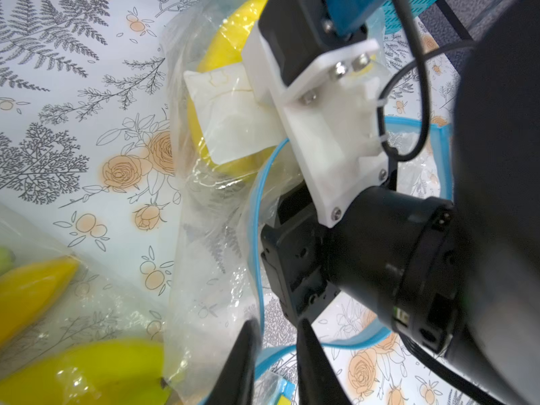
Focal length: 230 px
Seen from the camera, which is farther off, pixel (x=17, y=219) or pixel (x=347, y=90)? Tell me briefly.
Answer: Of the two, pixel (x=17, y=219) and pixel (x=347, y=90), the farther is pixel (x=17, y=219).
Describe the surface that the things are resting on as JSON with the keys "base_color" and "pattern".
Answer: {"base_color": "white", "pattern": "orange flowers and dark leafy sprigs"}
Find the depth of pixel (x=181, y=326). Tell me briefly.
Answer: From where the picture was taken, pixel (x=181, y=326) is about 6.4 in away.
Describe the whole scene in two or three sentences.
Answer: A black robotic gripper with a white bracket reaches over a surface printed with flowers and leaves. Beneath it is a clear plastic bag with a blue rim, near a yellow object with a white patch on it. More yellow, fruit-like items lie in clear plastic at the lower left.
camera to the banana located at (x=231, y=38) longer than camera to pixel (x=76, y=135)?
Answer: No
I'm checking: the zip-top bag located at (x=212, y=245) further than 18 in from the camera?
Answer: No
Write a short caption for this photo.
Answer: Robot gripper above a clear, blue-rimmed bag
